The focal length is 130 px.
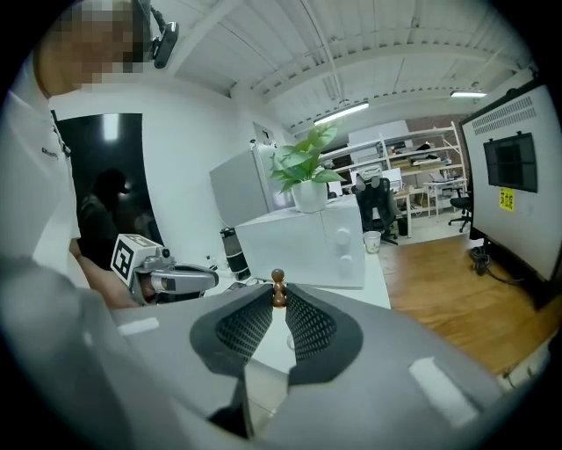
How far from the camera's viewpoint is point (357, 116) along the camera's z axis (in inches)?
104.34

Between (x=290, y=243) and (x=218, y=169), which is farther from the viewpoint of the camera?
(x=218, y=169)

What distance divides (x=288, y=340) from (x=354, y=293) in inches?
9.12

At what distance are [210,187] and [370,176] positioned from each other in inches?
70.41

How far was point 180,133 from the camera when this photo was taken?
85.5 centimetres

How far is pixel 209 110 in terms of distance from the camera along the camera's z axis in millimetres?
1103

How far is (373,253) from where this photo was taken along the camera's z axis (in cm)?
48.6

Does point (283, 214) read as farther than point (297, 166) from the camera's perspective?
Yes

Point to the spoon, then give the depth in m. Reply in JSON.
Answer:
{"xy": [278, 286], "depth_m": 0.107}

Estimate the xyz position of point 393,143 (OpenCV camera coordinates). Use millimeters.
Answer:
(2522, -1769, 2195)

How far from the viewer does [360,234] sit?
0.304 metres

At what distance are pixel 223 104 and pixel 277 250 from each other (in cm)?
194.2

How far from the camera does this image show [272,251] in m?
0.467

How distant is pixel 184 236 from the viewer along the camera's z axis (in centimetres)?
87.9

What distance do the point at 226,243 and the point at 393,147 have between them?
350.5 cm

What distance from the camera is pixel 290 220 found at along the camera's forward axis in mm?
397

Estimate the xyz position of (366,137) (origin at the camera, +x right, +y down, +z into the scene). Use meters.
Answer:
(2.412, -2.411, 3.022)

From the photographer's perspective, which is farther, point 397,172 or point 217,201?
point 397,172
